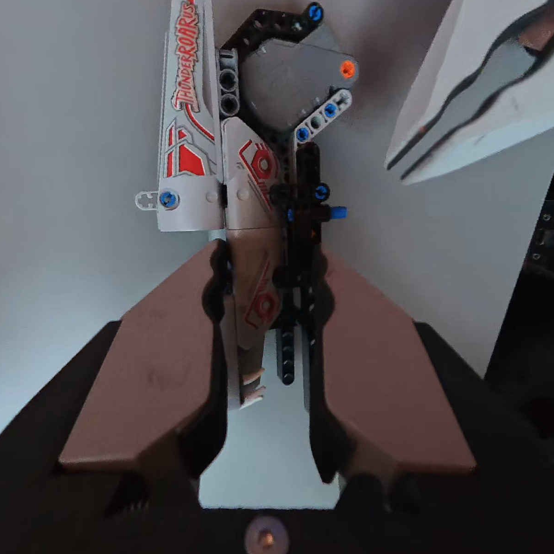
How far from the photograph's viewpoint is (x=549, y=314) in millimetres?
339

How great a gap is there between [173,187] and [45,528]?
0.11 metres

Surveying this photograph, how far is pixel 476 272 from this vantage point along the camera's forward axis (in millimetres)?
257

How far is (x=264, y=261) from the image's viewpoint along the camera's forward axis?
0.14m

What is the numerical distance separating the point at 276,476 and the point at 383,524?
0.20 m

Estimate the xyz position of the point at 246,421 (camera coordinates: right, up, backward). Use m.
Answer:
(-0.019, -0.084, -0.214)

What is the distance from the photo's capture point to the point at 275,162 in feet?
0.46

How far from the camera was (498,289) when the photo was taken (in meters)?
0.27

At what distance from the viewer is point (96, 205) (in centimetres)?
16.5

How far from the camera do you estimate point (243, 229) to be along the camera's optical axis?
0.444 feet

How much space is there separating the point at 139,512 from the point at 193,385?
27 mm

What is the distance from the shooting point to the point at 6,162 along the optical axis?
150 millimetres

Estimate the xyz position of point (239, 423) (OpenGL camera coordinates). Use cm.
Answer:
(-2.3, -8.5, -21.3)

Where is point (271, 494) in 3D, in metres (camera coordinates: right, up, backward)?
(-0.005, -0.137, -0.229)

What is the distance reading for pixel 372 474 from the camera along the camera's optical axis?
0.07 m
